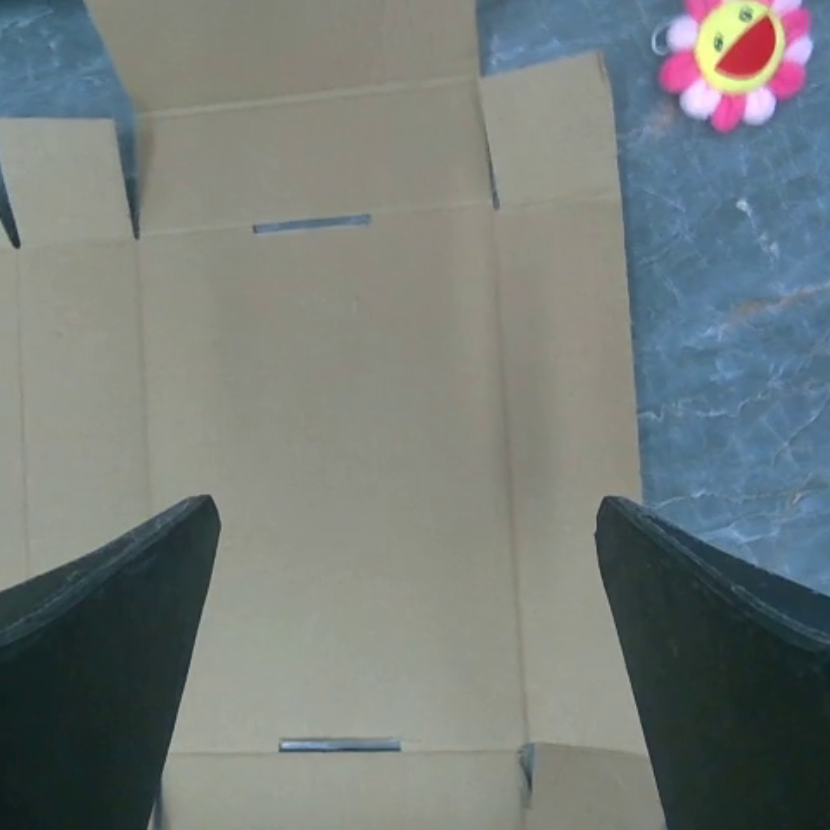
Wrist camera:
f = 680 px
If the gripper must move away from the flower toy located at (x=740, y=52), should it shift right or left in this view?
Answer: left
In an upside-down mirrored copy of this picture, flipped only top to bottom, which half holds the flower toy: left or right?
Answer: right
